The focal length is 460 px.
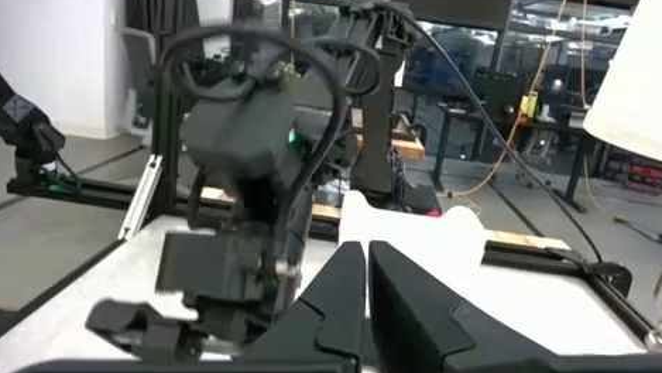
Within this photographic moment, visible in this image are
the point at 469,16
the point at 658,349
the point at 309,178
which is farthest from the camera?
the point at 469,16

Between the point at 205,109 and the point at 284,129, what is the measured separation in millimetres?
45

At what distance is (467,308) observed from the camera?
2.88 inches

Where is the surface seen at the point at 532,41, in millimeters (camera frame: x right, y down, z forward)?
(1930, -1383, 4390)

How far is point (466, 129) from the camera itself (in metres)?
4.48

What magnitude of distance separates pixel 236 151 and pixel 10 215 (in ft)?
9.94

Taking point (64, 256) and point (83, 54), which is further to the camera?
point (83, 54)

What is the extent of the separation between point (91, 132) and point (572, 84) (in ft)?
14.72

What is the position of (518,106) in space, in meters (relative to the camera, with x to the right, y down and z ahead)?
(1.649, -0.701, 4.039)

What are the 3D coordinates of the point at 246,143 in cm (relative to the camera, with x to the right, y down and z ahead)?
(-4.5, -2.3, 24.7)

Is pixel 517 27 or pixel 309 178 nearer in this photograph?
pixel 309 178

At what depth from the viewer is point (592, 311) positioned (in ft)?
2.12

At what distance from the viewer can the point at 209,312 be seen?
26.2 cm

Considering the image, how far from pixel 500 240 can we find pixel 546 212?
3.21m

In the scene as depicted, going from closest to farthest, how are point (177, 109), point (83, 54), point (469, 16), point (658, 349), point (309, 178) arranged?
point (309, 178)
point (658, 349)
point (177, 109)
point (83, 54)
point (469, 16)

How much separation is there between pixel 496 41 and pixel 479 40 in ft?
0.54

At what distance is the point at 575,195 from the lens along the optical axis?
4.26 m

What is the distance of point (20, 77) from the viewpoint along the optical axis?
3.86 metres

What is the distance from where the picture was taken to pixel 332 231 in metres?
0.79

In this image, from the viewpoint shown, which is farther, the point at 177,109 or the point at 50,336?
the point at 177,109

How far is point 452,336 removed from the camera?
0.211 ft

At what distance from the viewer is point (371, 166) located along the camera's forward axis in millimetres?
698

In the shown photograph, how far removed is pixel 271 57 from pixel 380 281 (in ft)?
0.68
